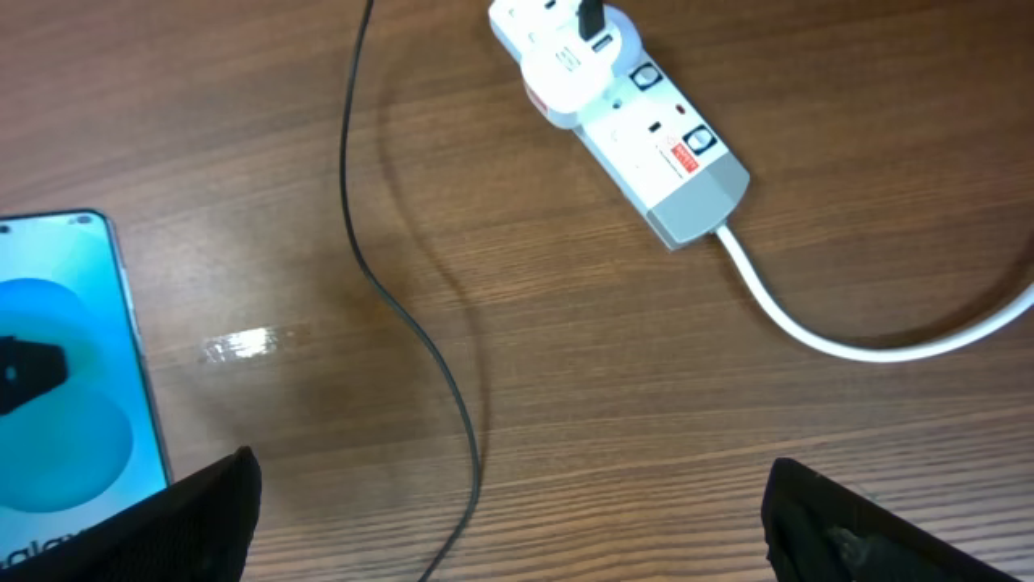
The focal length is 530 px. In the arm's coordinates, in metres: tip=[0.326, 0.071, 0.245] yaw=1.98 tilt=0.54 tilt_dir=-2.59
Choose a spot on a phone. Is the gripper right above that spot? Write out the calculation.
Phone: pixel (84, 468)
Spot straight below the gripper: (546, 381)
Error right in the picture ≈ -0.186 m
Error up in the picture ≈ -0.026 m
Picture right, in the arm's axes = (cos(yaw), sin(yaw)) = (cos(1.98), sin(1.98)) = (-0.398, 0.917)
Picture up, in the arm's axes = (-sin(yaw), cos(yaw)) = (-0.917, -0.398)
Move = error right * picture right + error up * picture up = -0.186 * (-0.398, 0.917) + (-0.026) * (-0.917, -0.398) = (0.098, -0.160) m
Target = tip + move = (0.326, 0.071) + (0.098, -0.160) = (0.424, -0.089) m
Distance to move = sqrt(0.098^2 + (-0.160)^2) = 0.188 m
Lined up (within 0.02 m)? 0.188 >= 0.02, so no
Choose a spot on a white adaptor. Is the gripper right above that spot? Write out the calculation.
White adaptor: pixel (605, 94)
Spot straight below the gripper: (546, 381)
Error right in the picture ≈ 0.038 m
Error up in the picture ≈ 0.181 m
Picture right, in the arm's axes = (cos(yaw), sin(yaw)) = (cos(1.98), sin(1.98)) = (-0.398, 0.917)
Picture up, in the arm's axes = (-sin(yaw), cos(yaw)) = (-0.917, -0.398)
Move = error right * picture right + error up * picture up = 0.038 * (-0.398, 0.917) + 0.181 * (-0.917, -0.398) = (-0.181, -0.037) m
Target = tip + move = (0.326, 0.071) + (-0.181, -0.037) = (0.145, 0.034) m
Distance to move = sqrt((-0.181)^2 + (-0.037)^2) = 0.185 m
Lined up (within 0.02 m)? 0.185 >= 0.02, so no
